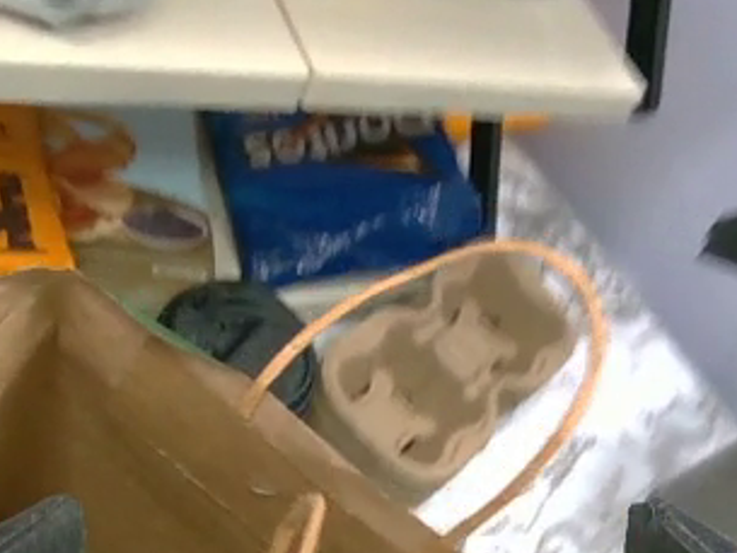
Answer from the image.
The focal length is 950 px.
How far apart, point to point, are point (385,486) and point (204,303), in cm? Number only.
15.1
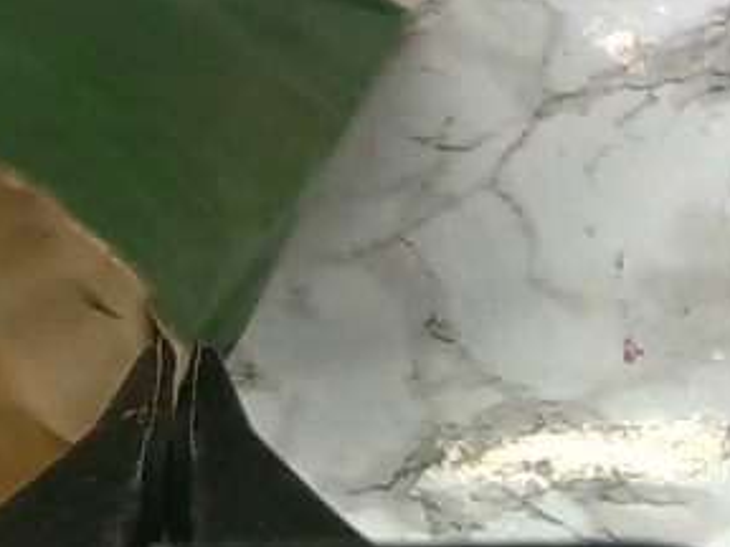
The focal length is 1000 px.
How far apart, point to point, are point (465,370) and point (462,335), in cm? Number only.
1.4
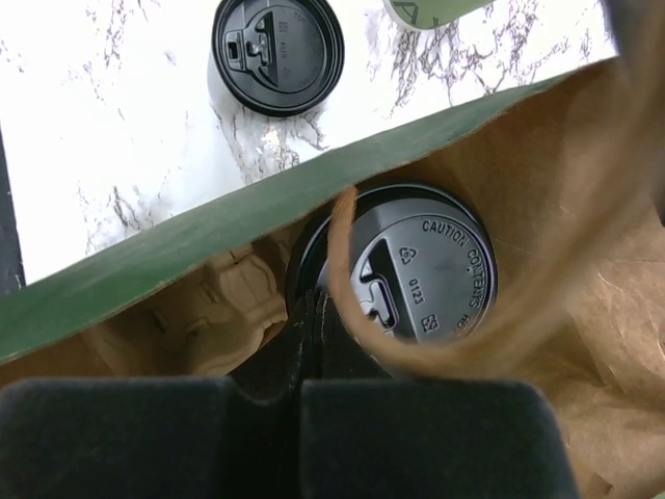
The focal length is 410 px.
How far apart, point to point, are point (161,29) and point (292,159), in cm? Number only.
13.1
